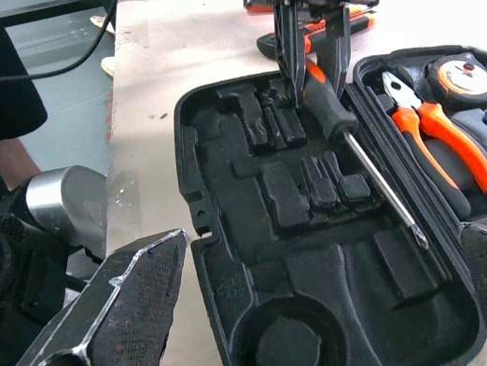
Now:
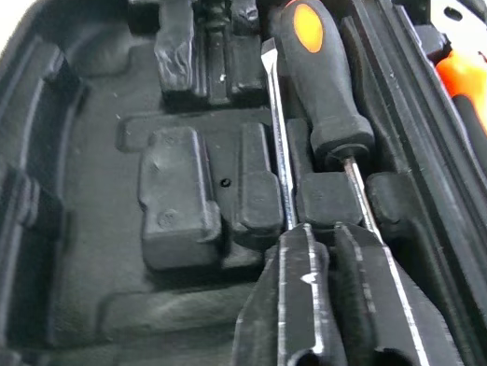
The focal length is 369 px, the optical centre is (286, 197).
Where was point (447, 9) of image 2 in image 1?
[392, 83]
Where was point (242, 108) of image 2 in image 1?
[292, 149]
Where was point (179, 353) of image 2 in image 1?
[305, 258]
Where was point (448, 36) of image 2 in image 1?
[395, 99]
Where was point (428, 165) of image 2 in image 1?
[395, 166]
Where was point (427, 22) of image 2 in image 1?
[383, 92]
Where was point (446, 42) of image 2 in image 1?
[394, 102]
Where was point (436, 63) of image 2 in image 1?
[391, 116]
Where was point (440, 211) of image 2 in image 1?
[404, 185]
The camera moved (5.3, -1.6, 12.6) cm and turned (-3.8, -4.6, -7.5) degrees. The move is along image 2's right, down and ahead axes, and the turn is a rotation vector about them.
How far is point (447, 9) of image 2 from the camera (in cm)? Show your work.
Match in image 1: (392, 83)
Lens distortion: small
With the camera's turn undone = (392, 83) rotated by (3.8, 4.6, 7.5) degrees = (444, 70)
Parallax in y = 70 − 9 = 61 px
Pixels from centre = 70 − 197 = -127 px
Depth = (focal length × move down − pixels from centre × move ahead) / parallax = (369 × (-1.6) − (-127) × 12.6) / 61 = (-590.4 − (-1600.2)) / 61 = 1009.8 / 61 = 16.6 cm
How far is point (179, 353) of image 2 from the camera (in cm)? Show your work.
Match in image 1: (305, 258)
Lens distortion: small
With the camera's turn undone = (305, 258) rotated by (3.8, 4.6, 7.5) degrees = (328, 237)
Parallax in x = 328 − 179 = 149 px
Pixels from centre = 328 − 286 = 42 px
Depth = (focal length × move right − pixels from centre × move ahead) / parallax = (369 × 5.3 − 42 × 12.6) / 149 = (1955.7 − 529.2) / 149 = 1426.5 / 149 = 9.6 cm
